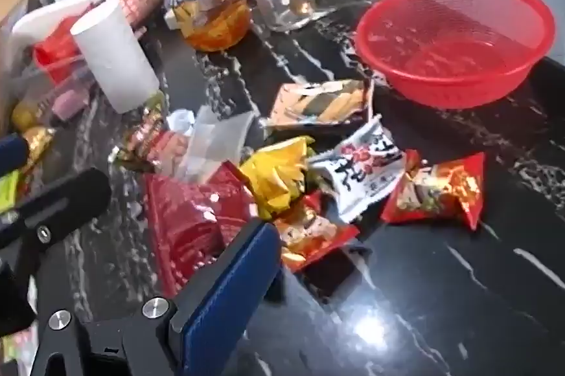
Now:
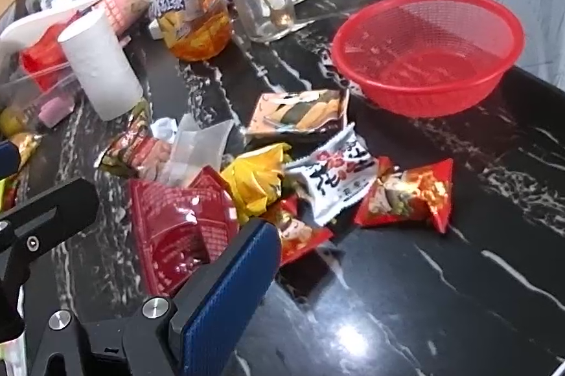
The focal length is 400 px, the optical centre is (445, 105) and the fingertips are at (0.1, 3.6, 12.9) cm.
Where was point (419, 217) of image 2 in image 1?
[450, 213]
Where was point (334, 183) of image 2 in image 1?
[359, 178]
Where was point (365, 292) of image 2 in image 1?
[392, 292]
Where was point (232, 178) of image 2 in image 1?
[252, 173]
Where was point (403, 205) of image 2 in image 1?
[434, 201]
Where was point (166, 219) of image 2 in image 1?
[184, 217]
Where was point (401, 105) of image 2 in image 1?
[428, 96]
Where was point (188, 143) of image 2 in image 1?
[206, 136]
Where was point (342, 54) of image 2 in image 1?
[366, 42]
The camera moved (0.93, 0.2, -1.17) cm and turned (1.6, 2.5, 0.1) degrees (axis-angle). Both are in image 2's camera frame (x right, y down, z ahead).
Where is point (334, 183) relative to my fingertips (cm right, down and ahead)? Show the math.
In image 1: (359, 178)
Lens distortion: small
With the camera's turn undone = (359, 178) rotated by (-1.6, -2.5, -0.1) degrees = (340, 191)
Shift in y = 191 - 183 = 8 px, too small to triangulate
Depth ≈ 28.1 cm
Right of the camera ≈ -8.1 cm
Down from the camera ≈ 5.7 cm
From the fingertips = (right, down, depth) - fingertips = (-8.1, 5.7, 28.1) - (0.1, 3.6, 12.9) = (-8.2, 2.1, 15.2) cm
If I closed now, would that point be between the fingertips? no
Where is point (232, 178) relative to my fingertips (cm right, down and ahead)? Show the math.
In image 1: (252, 173)
Lens distortion: too large to triangulate
Depth ≈ 26.3 cm
Right of the camera ≈ -15.8 cm
Down from the camera ≈ 5.4 cm
From the fingertips = (right, down, depth) - fingertips = (-15.8, 5.4, 26.3) - (0.1, 3.6, 12.9) = (-15.9, 1.8, 13.4) cm
If I closed now, would that point be between the fingertips? no
